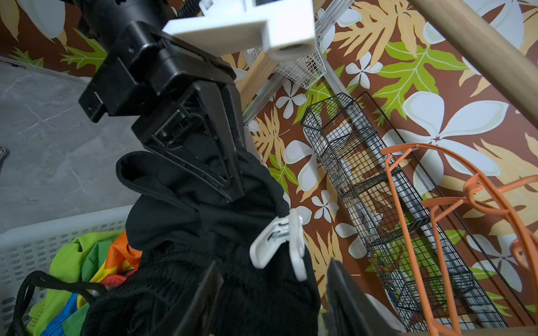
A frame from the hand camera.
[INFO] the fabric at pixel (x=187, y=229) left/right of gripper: left
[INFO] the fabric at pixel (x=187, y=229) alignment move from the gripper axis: 7.5 centimetres left; 2.9 centimetres down
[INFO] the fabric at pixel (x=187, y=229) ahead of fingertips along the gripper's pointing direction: 6.1 centimetres
